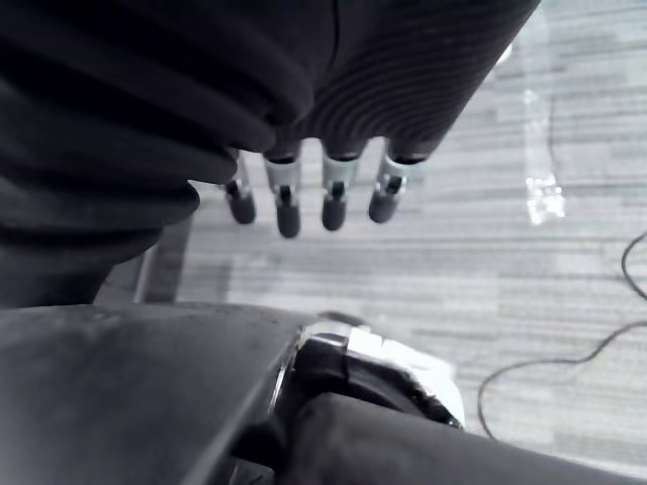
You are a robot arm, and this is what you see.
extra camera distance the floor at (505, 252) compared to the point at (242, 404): 18.6 in.
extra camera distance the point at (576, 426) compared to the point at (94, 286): 14.7 in.
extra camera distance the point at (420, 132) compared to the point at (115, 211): 1.7 in.
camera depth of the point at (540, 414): 18.3 in.
